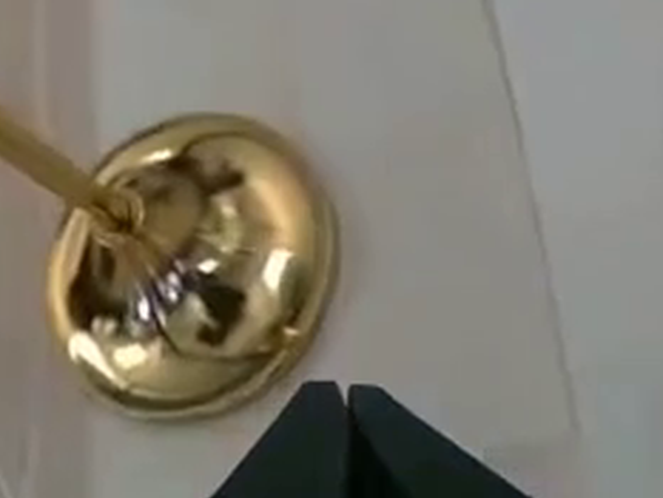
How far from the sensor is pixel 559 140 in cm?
17.8

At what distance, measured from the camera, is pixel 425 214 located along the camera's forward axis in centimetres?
18.2

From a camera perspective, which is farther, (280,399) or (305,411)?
(280,399)

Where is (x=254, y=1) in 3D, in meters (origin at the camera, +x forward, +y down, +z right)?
(0.211, -0.056, -0.018)

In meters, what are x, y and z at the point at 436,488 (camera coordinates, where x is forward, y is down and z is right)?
(0.078, 0.020, 0.009)

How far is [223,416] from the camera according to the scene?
18.0 centimetres

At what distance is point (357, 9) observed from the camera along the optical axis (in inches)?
7.95

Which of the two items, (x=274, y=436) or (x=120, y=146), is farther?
(x=120, y=146)

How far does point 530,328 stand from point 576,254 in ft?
0.05

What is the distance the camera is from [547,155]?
0.584 ft

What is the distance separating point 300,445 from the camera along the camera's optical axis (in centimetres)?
8.5

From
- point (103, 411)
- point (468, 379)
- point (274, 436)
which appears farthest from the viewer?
point (103, 411)

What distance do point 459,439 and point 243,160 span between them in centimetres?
7.0

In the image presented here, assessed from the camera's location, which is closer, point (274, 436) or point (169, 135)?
point (274, 436)

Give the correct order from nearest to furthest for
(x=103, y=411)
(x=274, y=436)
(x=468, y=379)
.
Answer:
1. (x=274, y=436)
2. (x=468, y=379)
3. (x=103, y=411)

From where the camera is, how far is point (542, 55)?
0.18m

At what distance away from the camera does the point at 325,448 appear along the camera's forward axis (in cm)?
8.6

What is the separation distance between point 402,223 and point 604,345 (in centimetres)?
4.4

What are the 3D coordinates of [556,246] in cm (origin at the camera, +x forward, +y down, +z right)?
(17.2, 0.0, 4.0)

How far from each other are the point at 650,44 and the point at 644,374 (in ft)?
0.21

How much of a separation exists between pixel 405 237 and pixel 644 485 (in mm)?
61

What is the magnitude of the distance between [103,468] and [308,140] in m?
0.08

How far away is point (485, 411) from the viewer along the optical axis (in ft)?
0.54
